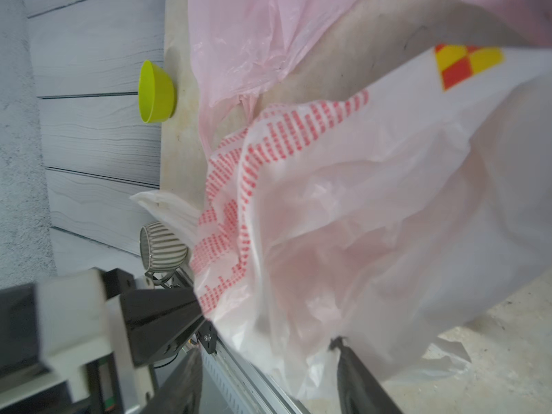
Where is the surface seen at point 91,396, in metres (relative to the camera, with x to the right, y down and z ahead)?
(-0.110, 0.104, 0.129)

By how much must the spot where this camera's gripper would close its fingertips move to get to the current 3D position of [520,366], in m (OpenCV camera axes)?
(0.149, 0.035, 0.046)

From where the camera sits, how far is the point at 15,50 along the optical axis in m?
0.435

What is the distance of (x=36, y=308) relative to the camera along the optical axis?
3.50 inches

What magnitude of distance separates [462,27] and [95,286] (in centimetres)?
25.0

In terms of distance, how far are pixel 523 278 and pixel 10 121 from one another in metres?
0.757

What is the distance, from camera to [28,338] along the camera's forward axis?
0.083m

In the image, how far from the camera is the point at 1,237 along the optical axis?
0.472m

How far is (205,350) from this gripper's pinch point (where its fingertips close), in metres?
0.419

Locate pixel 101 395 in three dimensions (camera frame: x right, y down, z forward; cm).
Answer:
(-10.4, 10.4, 13.0)

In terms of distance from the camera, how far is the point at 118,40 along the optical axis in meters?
0.511

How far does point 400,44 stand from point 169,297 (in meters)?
0.245

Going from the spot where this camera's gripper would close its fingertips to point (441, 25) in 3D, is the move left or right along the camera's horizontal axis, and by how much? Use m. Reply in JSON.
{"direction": "right", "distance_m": 0.112}

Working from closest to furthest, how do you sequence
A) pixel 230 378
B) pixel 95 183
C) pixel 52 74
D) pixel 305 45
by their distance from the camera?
pixel 305 45 < pixel 230 378 < pixel 52 74 < pixel 95 183

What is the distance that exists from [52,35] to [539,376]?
2.566ft

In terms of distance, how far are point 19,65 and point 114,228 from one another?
34.7 cm

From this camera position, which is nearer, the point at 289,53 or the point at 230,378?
the point at 289,53

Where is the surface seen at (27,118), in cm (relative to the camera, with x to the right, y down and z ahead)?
(-50.1, -16.6, 46.4)

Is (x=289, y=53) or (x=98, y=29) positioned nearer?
(x=289, y=53)

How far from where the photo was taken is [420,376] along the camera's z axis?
0.169 m

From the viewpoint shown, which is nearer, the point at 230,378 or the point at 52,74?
the point at 230,378

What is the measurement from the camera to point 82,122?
0.510m

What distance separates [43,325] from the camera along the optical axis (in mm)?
87

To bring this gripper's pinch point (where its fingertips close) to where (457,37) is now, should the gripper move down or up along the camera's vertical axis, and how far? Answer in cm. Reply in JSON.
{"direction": "up", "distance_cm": 15.6}

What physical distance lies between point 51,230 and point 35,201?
69mm

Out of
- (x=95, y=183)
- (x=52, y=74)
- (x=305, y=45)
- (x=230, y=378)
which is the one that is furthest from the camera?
(x=95, y=183)

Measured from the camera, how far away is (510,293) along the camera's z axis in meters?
0.139
